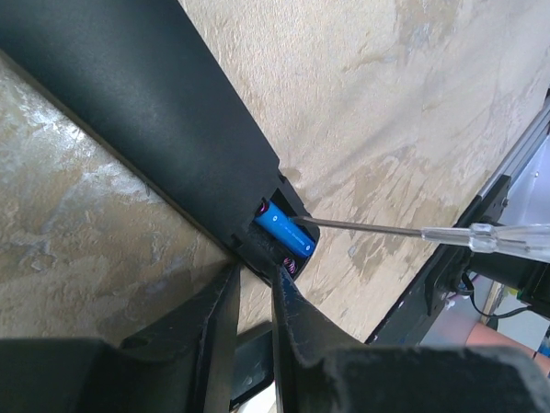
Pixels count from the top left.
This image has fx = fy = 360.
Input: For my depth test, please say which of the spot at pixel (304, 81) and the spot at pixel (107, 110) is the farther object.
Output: spot at pixel (304, 81)
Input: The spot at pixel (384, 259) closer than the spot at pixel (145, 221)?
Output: No.
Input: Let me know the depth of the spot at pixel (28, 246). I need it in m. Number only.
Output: 0.092
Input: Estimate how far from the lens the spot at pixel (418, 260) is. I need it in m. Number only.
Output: 0.333
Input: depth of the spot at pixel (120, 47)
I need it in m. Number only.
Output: 0.085
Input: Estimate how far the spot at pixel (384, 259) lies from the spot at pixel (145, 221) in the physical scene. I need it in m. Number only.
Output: 0.206
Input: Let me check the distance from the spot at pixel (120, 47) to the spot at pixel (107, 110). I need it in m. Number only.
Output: 0.015
